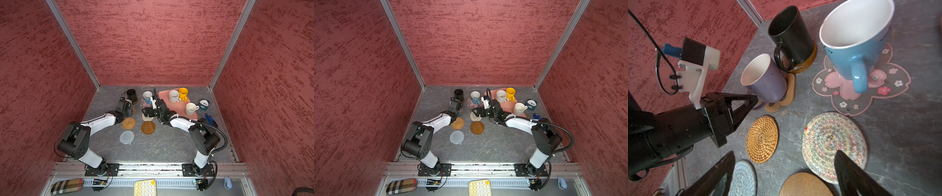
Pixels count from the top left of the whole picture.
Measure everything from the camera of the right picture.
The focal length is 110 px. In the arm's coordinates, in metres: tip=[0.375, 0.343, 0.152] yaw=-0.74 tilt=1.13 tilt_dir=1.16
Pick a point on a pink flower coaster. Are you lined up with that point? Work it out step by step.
Pink flower coaster: pixel (882, 85)
Going straight down, the gripper lands at: (825, 162)
Error right in the picture ≈ 0.118 m
Error up in the picture ≈ 0.102 m
Picture right, in the arm's axes = (cos(yaw), sin(yaw)) = (cos(-0.74), sin(-0.74)) = (0.738, -0.674)
Picture up, in the arm's axes = (-sin(yaw), cos(yaw)) = (0.674, 0.738)
Move = error right · picture right + error up · picture up = 0.118 · (0.738, -0.674) + 0.102 · (0.674, 0.738) = (0.156, -0.004) m
New position = tip + move = (0.375, 0.343) + (0.156, -0.004) = (0.531, 0.339) m
Distance to move = √(0.156² + (-0.004)²) = 0.156 m
Lined up (within 0.02 m)? 0.156 ≥ 0.02, so no
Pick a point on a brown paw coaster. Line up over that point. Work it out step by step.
Brown paw coaster: pixel (783, 100)
Going straight down, the gripper lands at: (825, 162)
Error right in the picture ≈ -0.077 m
Error up in the picture ≈ 0.134 m
Picture right, in the arm's axes = (cos(yaw), sin(yaw)) = (cos(-0.74), sin(-0.74)) = (0.738, -0.674)
Picture up, in the arm's axes = (-sin(yaw), cos(yaw)) = (0.674, 0.738)
Move = error right · picture right + error up · picture up = -0.077 · (0.738, -0.674) + 0.134 · (0.674, 0.738) = (0.033, 0.151) m
New position = tip + move = (0.375, 0.343) + (0.033, 0.151) = (0.408, 0.494) m
Distance to move = √(0.033² + 0.151²) = 0.155 m
Already lined up (within 0.02 m)? 0.155 ≥ 0.02, so no
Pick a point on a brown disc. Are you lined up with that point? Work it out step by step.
Brown disc: pixel (809, 59)
Going straight down, the gripper lands at: (825, 162)
Error right in the picture ≈ 0.010 m (measured parallel to the ground, though from here the point appears left of the landing spot)
Error up in the picture ≈ 0.218 m
Picture right, in the arm's axes = (cos(yaw), sin(yaw)) = (cos(-0.74), sin(-0.74)) = (0.738, -0.674)
Picture up, in the arm's axes = (-sin(yaw), cos(yaw)) = (0.674, 0.738)
Move = error right · picture right + error up · picture up = 0.010 · (0.738, -0.674) + 0.218 · (0.674, 0.738) = (0.154, 0.154) m
New position = tip + move = (0.375, 0.343) + (0.154, 0.154) = (0.529, 0.497) m
Distance to move = √(0.154² + 0.154²) = 0.218 m
Lined up (within 0.02 m)? 0.218 ≥ 0.02, so no
